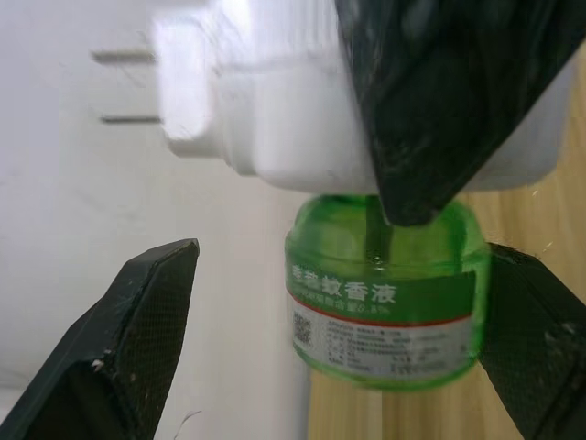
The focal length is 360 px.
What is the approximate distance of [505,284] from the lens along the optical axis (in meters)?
0.075

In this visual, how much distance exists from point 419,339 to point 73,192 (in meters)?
0.221

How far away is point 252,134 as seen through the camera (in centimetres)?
6.2

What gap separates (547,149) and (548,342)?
0.110 ft

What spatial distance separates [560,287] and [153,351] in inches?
3.15

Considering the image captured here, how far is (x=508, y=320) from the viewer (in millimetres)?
73

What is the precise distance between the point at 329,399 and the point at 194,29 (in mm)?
269

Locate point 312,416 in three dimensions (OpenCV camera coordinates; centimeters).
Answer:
(1.4, 14.9, 27.1)

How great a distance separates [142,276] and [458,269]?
0.201 feet

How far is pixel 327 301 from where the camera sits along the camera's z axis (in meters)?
0.071

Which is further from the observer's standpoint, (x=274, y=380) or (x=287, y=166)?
(x=274, y=380)

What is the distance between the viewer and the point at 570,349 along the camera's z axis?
60 millimetres

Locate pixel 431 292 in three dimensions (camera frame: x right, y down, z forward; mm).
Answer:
(25, 14, 67)

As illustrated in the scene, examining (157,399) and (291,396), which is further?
(291,396)

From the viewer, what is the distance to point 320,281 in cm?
7.1

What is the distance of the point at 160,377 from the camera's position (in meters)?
0.071

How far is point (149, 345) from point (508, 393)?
0.235 ft

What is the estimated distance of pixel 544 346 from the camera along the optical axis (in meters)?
0.064

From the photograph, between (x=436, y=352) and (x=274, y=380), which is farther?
(x=274, y=380)

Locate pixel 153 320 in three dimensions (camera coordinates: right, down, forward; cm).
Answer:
(-2.7, 1.9, 6.9)

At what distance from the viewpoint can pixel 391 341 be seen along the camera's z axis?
7.0 centimetres
